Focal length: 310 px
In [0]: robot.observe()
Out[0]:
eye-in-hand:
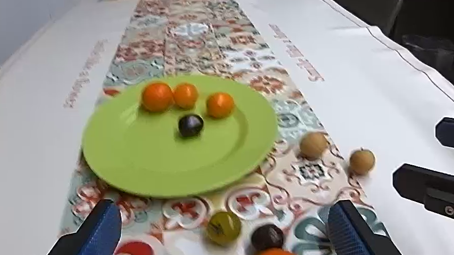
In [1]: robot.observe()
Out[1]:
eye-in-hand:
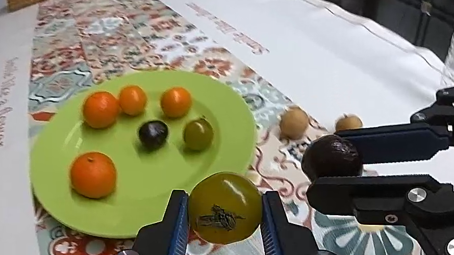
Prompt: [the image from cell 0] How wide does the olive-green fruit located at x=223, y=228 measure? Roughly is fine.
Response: 3 centimetres.

